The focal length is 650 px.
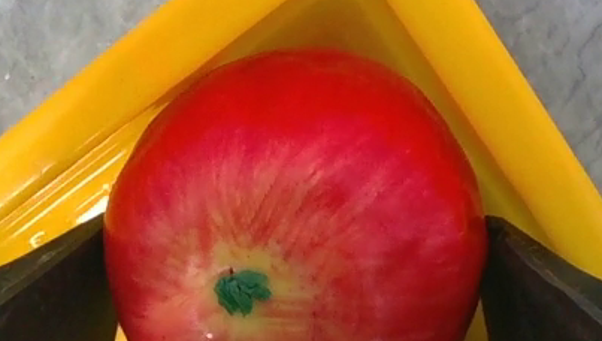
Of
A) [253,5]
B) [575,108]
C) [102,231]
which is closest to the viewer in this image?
[253,5]

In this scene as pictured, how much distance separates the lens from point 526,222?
12.4cm

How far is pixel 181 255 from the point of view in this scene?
0.370 ft

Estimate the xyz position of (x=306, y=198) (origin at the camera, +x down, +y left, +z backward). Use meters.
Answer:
(0.004, -0.001, -0.107)

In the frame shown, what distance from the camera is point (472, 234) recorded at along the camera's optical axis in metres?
0.118

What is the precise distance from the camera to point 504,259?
0.398 feet

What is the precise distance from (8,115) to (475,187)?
0.414 ft

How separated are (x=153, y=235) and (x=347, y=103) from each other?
1.61 inches

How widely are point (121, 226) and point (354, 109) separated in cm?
4.7

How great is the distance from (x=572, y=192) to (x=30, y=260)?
3.76 inches

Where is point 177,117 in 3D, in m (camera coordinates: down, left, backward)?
(-0.010, 0.022, -0.118)

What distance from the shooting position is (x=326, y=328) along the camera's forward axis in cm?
11.1

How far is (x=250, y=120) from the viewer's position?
111 mm

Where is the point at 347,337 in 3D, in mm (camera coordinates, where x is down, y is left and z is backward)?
(28, -8, -112)

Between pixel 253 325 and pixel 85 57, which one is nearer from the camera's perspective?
pixel 253 325

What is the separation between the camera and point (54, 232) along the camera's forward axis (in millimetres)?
167

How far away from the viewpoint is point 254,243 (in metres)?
0.109

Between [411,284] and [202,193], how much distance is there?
39mm

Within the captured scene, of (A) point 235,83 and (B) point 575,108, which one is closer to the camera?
(A) point 235,83

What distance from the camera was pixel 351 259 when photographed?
0.108 m

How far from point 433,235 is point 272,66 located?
4.2cm

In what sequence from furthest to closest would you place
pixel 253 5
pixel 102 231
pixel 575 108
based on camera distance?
pixel 575 108, pixel 102 231, pixel 253 5
